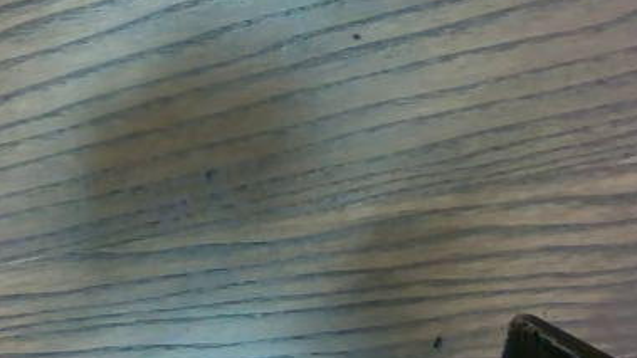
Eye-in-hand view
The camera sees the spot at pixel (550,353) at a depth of 8.9 cm.
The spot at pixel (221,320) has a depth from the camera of 19.1 cm.
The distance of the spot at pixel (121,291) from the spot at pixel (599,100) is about 17.3 cm.
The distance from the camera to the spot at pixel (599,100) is 19.5 cm.
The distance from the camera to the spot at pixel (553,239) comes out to 20.3 cm.
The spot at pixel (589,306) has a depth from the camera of 21.1 cm.
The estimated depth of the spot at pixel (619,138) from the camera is 19.9 cm.
